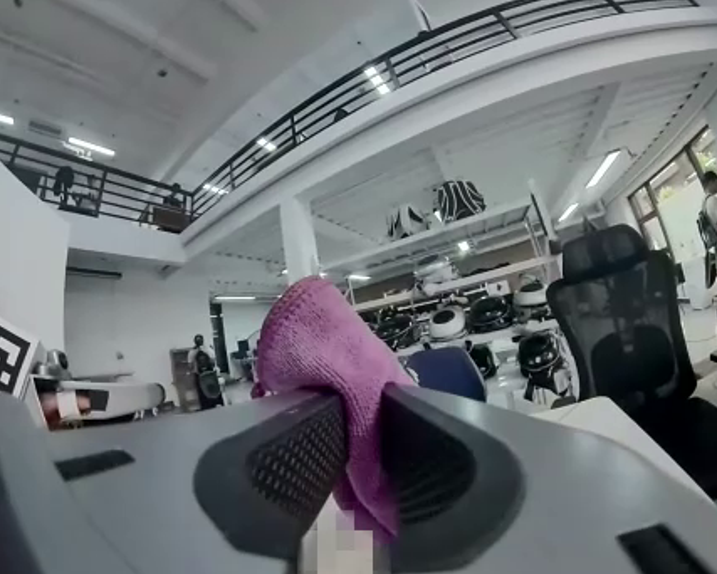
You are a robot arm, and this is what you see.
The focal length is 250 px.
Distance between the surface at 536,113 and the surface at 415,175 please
151 centimetres.
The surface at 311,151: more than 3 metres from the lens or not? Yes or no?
No.
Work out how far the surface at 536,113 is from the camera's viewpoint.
182 centimetres.
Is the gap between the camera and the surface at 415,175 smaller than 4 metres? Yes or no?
Yes.
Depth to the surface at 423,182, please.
300 centimetres.
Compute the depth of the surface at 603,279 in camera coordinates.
71 centimetres.
